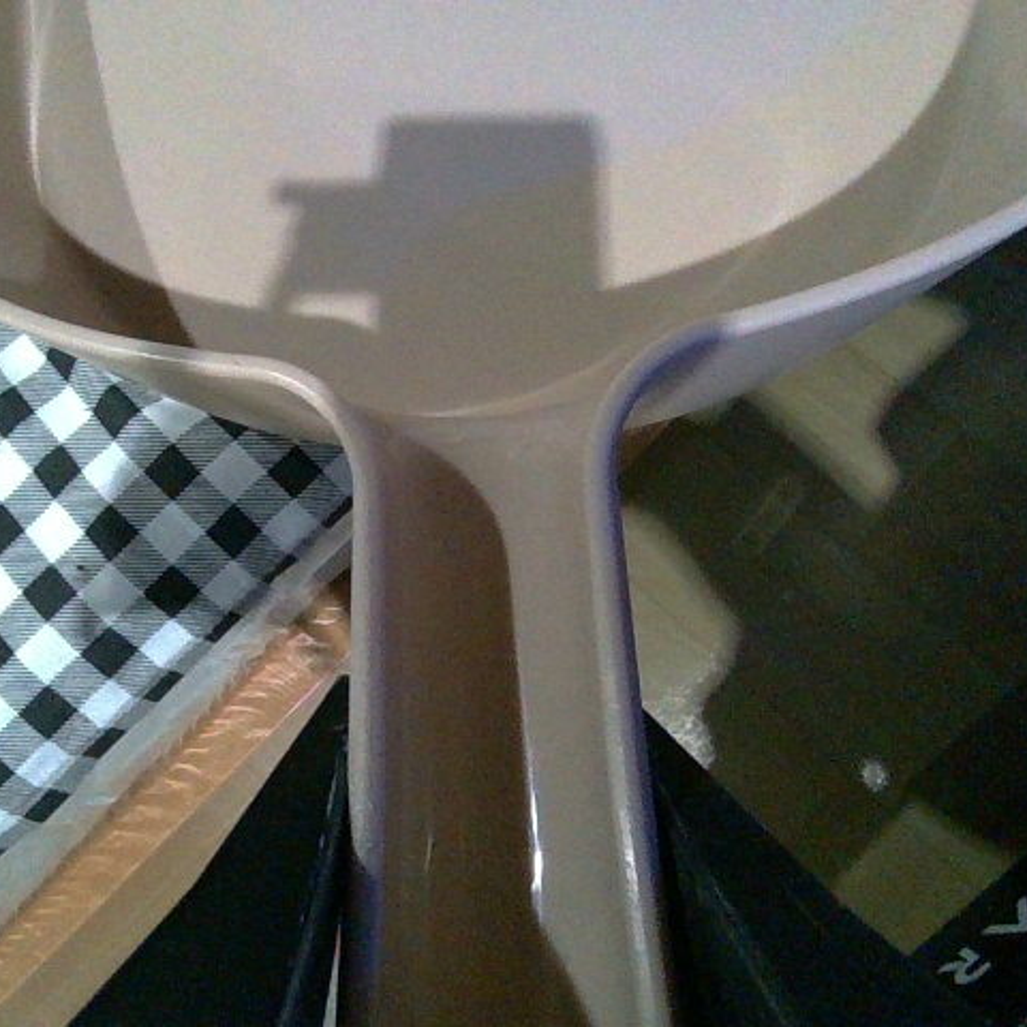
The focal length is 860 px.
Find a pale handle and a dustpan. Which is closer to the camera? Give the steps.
Pale handle: at (499, 796), depth ≈ 8.7 cm
Dustpan: at (461, 240), depth ≈ 17.7 cm
Depths: 8.7 < 17.7
Answer: pale handle
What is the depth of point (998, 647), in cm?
57.2
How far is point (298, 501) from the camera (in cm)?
21.4
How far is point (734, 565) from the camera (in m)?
0.614
